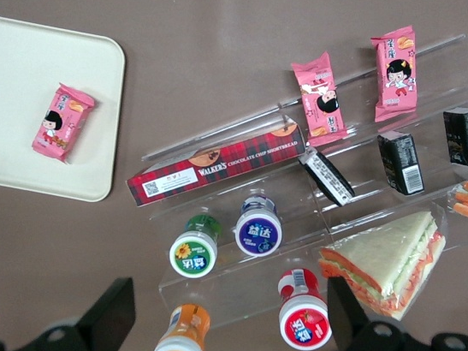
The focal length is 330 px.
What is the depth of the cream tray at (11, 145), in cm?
53.9
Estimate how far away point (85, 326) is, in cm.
10.5
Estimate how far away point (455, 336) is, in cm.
9.0
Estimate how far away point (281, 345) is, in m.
0.60
